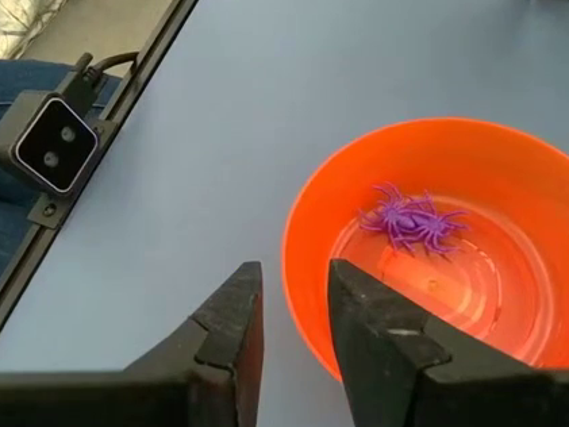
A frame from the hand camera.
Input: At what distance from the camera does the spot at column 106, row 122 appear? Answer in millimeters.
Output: 277 millimeters
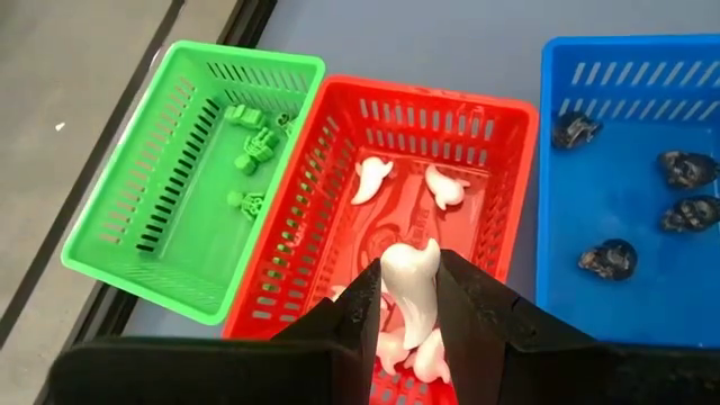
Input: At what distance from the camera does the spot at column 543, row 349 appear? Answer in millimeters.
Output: 54 millimeters
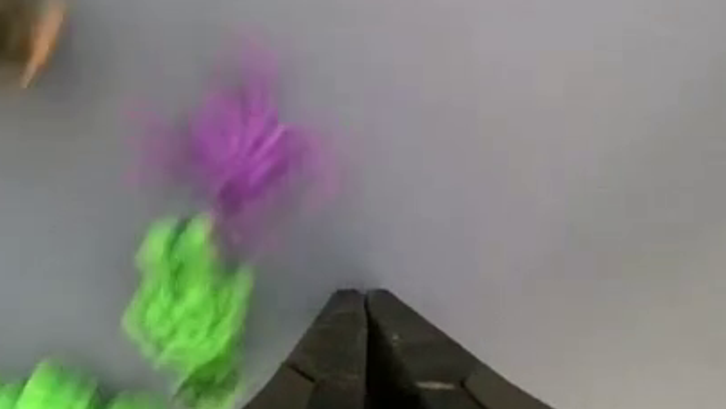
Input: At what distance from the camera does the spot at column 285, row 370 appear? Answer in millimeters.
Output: 72 millimeters
